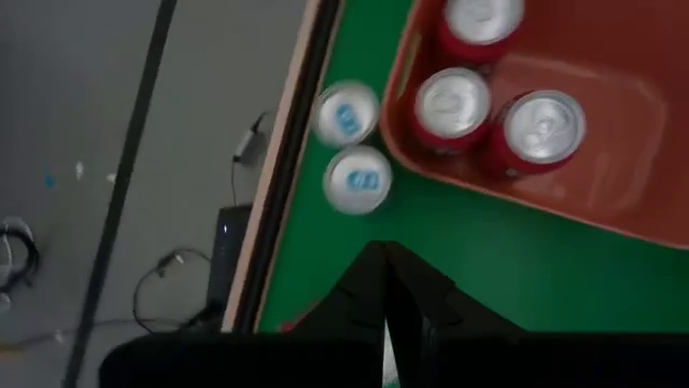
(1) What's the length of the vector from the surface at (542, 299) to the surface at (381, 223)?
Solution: About 0.185 m apart.
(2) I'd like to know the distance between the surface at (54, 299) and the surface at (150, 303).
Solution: Roughly 0.498 m.
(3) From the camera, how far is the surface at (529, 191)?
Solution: Estimated at 0.364 m.
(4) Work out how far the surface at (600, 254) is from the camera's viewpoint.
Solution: About 0.352 m from the camera.
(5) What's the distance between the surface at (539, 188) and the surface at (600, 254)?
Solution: My estimate is 0.089 m.
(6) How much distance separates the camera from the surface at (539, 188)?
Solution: Maybe 0.362 m.
